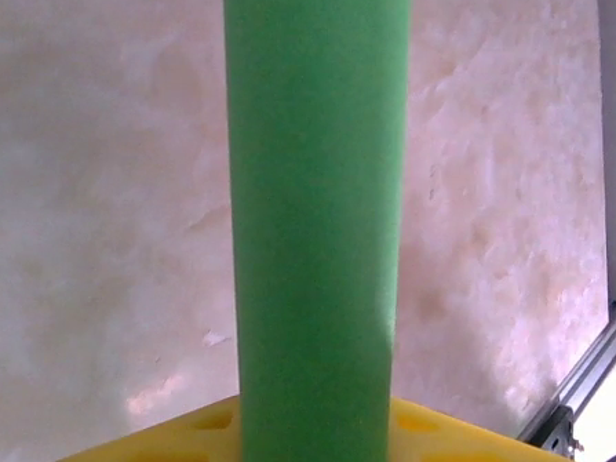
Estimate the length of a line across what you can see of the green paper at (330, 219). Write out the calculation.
Physical size: about 1.9 cm
Opposite edges: (233, 219), (398, 219)
Apparent size = 398 - 233 = 165 px
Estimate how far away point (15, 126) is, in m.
0.158
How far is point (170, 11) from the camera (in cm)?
19.3
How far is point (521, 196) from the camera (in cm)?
41.2
